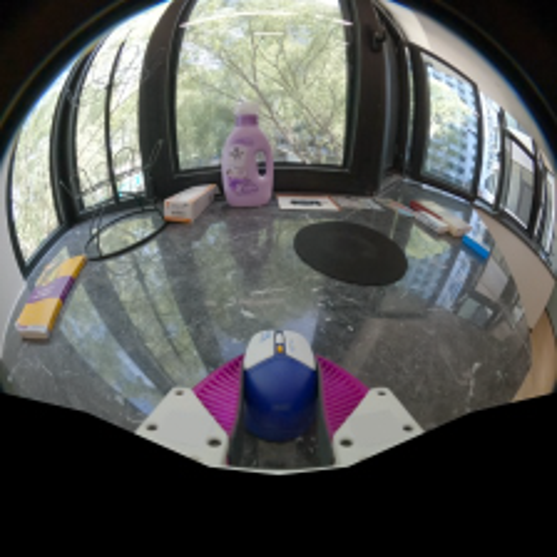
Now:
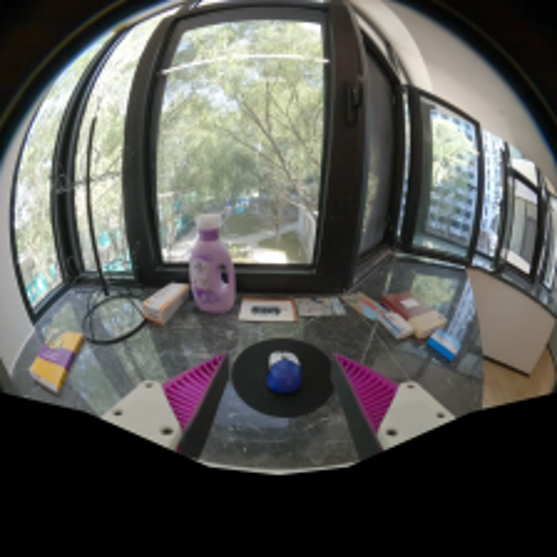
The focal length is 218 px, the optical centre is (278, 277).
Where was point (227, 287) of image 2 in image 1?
[264, 178]
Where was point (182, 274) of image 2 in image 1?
[205, 177]
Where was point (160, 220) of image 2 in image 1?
[179, 127]
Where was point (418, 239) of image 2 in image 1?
[426, 170]
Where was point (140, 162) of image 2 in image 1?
[166, 71]
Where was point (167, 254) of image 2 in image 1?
[186, 162]
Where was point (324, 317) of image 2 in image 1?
[365, 210]
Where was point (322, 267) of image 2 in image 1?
[355, 167]
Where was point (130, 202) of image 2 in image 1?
[149, 110]
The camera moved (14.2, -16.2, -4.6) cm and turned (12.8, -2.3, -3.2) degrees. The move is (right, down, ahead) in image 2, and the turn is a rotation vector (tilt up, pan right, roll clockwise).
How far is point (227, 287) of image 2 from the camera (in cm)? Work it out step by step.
In image 1: (264, 178)
Lens distortion: too large to triangulate
Depth by eye ≈ 59.3 cm
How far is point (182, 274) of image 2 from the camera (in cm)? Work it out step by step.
In image 1: (205, 177)
Lens distortion: too large to triangulate
Depth by eye ≈ 66.6 cm
